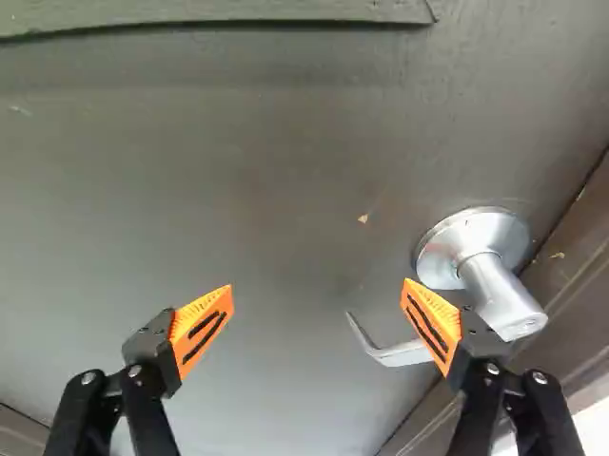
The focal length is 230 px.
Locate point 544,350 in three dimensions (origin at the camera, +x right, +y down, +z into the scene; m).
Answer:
(0.192, 0.093, 0.182)

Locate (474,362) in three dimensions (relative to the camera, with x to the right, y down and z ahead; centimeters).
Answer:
(7.9, 6.1, 10.9)

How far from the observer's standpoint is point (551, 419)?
0.08 metres

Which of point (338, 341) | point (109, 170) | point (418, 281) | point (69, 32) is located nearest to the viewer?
point (69, 32)

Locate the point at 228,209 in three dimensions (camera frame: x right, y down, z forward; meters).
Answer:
(-0.063, -0.021, 0.168)

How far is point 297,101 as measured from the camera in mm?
129

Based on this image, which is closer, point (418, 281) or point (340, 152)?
point (340, 152)

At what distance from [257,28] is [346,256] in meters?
0.16

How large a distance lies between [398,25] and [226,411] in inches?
21.41

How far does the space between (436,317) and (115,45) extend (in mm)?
231

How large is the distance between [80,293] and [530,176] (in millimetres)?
397

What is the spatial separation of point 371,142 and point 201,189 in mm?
120

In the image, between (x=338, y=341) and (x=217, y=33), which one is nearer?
(x=217, y=33)

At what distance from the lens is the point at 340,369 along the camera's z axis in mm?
311

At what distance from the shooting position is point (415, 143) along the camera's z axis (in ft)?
0.47

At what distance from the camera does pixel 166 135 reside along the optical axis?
139mm

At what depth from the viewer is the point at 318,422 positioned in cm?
43.9

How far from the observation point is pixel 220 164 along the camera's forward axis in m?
0.15

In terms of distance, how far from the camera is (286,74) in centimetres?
12.2

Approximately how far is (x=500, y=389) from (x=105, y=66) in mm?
251

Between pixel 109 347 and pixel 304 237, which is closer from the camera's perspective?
pixel 304 237

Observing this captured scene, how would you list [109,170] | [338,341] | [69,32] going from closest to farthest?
[69,32], [109,170], [338,341]

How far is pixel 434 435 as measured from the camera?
34.9 centimetres
